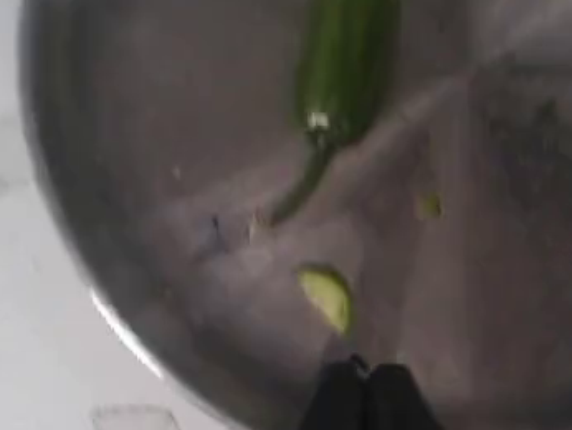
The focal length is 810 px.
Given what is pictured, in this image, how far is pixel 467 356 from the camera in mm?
244

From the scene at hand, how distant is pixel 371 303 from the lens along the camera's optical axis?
0.800 ft

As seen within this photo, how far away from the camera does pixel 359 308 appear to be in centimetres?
24.4

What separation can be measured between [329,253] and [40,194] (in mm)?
85

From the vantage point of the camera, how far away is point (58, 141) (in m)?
0.23

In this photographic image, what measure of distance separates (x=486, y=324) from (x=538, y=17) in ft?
0.32

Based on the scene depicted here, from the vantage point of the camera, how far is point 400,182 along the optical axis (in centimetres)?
24.5

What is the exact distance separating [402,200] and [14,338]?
0.388 feet

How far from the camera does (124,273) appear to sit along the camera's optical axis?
235 millimetres

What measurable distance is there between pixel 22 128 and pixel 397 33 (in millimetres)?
112

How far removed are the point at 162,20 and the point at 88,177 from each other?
51 millimetres

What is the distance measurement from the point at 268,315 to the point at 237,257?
0.02 metres

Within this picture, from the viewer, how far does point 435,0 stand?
0.25 meters

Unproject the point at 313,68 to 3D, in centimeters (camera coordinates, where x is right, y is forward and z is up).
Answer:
(0.8, 23.0, 4.2)

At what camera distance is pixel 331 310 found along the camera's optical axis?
0.24 meters

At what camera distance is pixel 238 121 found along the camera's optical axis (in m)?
0.24

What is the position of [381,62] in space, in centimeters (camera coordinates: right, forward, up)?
(2.8, 24.1, 4.6)

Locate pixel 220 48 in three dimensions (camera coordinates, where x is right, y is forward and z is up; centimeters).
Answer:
(-1.9, 24.4, 4.9)
